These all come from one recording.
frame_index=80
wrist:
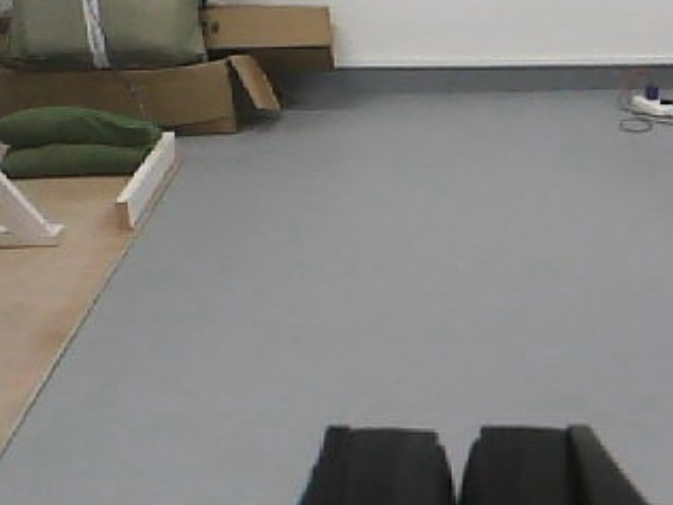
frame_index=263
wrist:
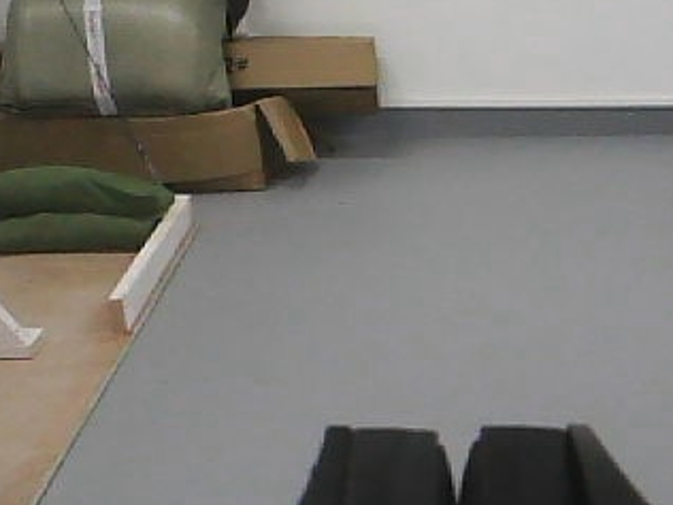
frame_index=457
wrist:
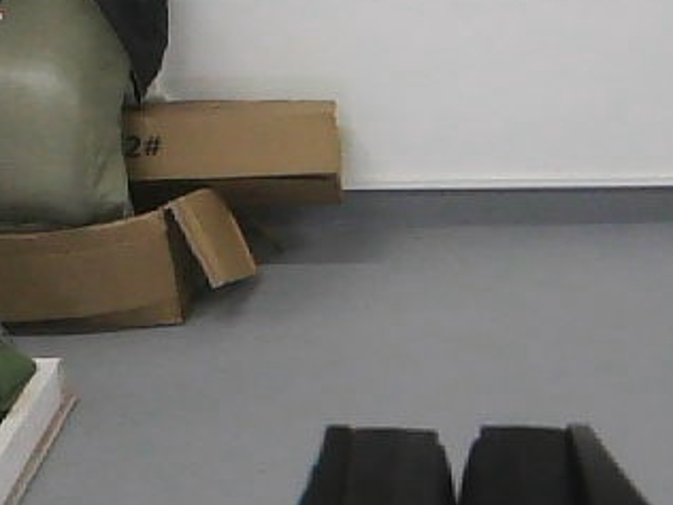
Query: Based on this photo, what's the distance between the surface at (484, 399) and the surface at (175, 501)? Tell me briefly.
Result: Just about 0.57 meters.
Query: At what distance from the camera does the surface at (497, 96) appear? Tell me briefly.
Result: Looks like 2.59 meters.
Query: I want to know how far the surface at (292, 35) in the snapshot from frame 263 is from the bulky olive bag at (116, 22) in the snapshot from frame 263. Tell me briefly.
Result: Best guess: 0.69 meters.
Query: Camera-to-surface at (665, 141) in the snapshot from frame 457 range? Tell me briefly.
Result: 2.61 meters, roughly.
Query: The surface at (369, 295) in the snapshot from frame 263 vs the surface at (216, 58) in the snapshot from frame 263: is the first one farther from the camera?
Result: No.
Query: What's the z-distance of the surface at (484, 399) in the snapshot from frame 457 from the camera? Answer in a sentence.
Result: I'd say 1.92 meters.
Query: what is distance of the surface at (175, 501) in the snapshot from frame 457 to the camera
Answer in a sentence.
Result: That's 1.69 meters.
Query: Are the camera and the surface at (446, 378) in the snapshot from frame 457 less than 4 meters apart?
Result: Yes.
